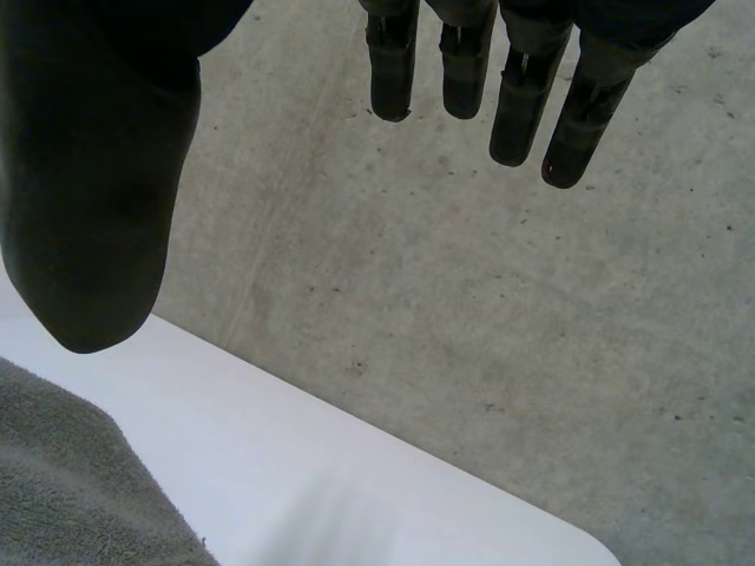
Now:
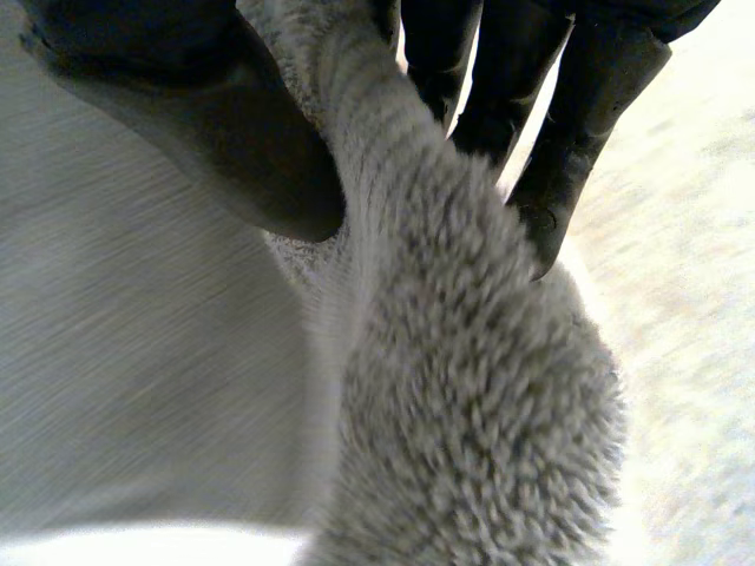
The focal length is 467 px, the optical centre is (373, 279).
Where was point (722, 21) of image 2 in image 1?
out of view
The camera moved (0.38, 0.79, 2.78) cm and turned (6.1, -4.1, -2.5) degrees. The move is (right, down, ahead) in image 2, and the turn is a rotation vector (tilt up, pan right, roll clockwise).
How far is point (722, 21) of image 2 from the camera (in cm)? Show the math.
In image 1: out of view, so can't triangulate
Depth ≈ 56.2 cm
